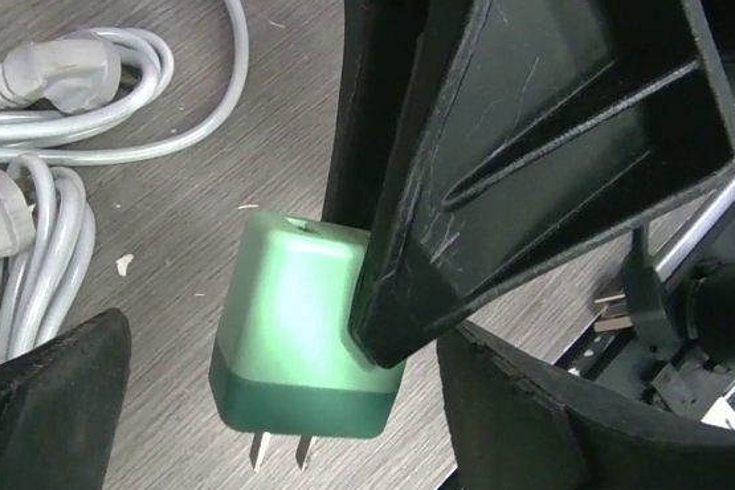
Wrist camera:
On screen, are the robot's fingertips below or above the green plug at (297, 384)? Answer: The robot's fingertips appear above the green plug at (297, 384) in the picture.
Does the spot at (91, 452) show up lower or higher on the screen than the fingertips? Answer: The spot at (91, 452) is lower in the picture.
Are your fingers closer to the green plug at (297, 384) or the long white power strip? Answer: The green plug is nearer.
